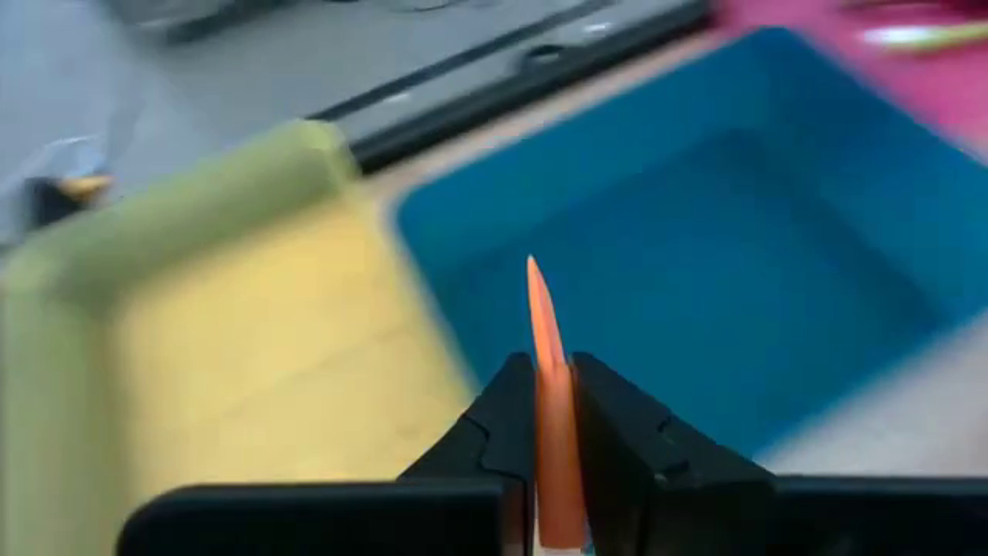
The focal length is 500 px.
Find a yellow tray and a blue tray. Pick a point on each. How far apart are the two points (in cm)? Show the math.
Yellow tray: at (227, 355), depth ≈ 29.3 cm
Blue tray: at (746, 215), depth ≈ 30.0 cm
Difference across the image ≈ 32.0 cm
Depth difference = 30.0 - 29.3 = 0.7 cm
Total distance = sqrt(difference across the image^2 + depth difference^2) = sqrt(32.0^2 + 0.7^2) = 32.0 cm
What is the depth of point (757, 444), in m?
0.24
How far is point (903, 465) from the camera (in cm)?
22.9
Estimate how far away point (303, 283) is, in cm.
31.1
